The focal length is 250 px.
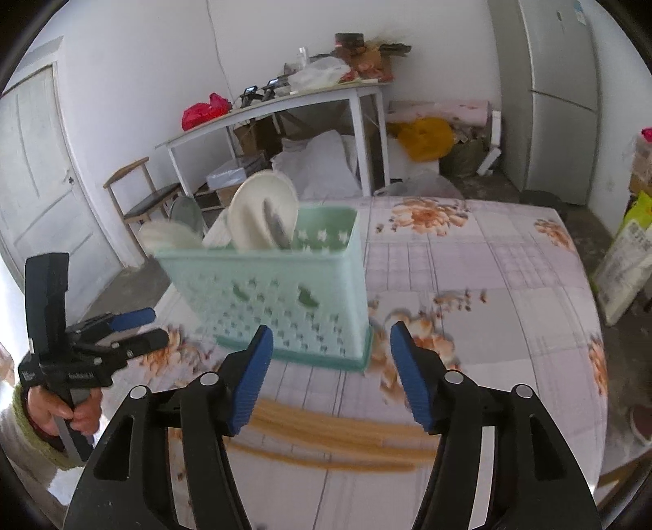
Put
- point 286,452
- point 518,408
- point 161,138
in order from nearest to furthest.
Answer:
point 518,408 < point 286,452 < point 161,138

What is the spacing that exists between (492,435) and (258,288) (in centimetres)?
22.9

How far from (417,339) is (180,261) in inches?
9.19

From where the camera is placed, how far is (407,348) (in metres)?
0.093

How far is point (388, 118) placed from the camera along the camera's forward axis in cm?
153.2

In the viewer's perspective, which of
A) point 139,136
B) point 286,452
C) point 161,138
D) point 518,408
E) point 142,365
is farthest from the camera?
point 161,138

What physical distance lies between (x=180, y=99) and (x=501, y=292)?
7.937ft

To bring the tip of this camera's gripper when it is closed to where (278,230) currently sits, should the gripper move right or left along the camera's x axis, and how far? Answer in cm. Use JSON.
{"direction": "left", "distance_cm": 3.3}

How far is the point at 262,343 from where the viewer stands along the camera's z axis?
0.326 feet

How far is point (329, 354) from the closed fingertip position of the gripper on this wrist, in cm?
9.7

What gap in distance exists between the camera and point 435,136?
129.8 centimetres

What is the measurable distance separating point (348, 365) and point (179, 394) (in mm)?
174

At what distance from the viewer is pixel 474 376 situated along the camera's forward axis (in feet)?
0.631

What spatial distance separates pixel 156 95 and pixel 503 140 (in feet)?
8.965

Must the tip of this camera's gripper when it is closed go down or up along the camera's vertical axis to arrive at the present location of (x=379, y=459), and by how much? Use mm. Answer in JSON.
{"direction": "down", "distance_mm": 117}

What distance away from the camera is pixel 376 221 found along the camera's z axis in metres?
0.412

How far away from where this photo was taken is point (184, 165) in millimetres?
1710

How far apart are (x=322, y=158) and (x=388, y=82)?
24.40 inches

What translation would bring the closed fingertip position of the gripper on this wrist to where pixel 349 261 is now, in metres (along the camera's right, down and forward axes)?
(0.008, -0.040, 0.015)

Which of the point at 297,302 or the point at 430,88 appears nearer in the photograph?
the point at 297,302

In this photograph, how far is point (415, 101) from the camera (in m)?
1.539

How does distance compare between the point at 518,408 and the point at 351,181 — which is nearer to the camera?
the point at 518,408

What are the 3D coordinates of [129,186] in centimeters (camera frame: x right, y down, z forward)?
(-145.3, -57.8, 127.4)

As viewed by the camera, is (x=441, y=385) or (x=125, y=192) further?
(x=125, y=192)

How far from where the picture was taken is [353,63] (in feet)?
4.027

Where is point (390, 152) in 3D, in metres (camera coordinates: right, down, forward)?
(0.372, -0.756, 1.492)

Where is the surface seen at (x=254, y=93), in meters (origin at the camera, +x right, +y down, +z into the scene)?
(-0.488, -1.082, 1.223)
